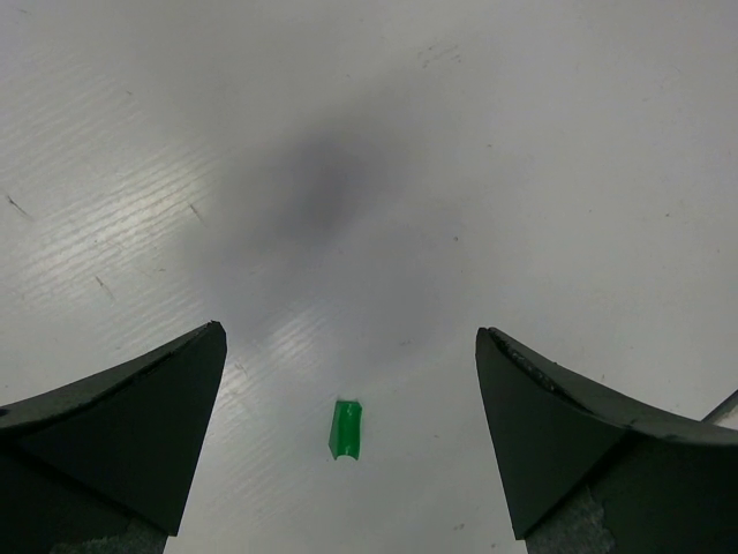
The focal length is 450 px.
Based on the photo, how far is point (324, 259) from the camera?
277 millimetres

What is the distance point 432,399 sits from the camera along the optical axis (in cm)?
31.8

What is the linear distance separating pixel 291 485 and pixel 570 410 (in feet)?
0.85

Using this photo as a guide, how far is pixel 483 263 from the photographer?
1.014ft

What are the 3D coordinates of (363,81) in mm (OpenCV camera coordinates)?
(-2, -117, 264)

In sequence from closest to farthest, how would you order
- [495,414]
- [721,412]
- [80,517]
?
[80,517] < [495,414] < [721,412]

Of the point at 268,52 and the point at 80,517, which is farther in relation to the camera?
the point at 268,52

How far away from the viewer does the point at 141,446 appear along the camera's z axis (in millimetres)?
95

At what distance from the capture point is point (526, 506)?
0.346 feet

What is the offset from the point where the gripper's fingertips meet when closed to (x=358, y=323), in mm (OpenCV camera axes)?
(0, 10, 142)

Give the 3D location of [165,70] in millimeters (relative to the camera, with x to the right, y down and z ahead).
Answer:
(-106, -109, 234)

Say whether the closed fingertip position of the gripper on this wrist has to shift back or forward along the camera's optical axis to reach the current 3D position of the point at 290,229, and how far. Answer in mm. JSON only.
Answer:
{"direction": "forward", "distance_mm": 118}

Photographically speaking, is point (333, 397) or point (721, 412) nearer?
point (333, 397)

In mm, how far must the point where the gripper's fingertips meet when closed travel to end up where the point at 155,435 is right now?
66

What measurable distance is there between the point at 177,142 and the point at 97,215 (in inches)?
2.24

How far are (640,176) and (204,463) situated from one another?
1.197 feet

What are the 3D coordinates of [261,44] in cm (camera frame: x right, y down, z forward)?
(-5.8, -12.9, 24.5)

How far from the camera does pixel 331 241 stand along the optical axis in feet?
0.91

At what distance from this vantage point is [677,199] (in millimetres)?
349

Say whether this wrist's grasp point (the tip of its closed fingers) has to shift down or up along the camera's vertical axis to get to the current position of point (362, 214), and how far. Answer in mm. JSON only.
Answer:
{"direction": "up", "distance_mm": 58}

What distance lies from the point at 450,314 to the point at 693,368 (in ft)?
0.81

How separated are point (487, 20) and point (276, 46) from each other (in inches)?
5.24

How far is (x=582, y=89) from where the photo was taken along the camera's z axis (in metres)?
0.31

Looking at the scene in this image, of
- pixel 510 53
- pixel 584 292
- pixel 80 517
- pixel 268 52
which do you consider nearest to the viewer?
pixel 80 517

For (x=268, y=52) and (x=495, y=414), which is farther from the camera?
(x=268, y=52)

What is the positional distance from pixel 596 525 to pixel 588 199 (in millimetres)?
295

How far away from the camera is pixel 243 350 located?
273mm
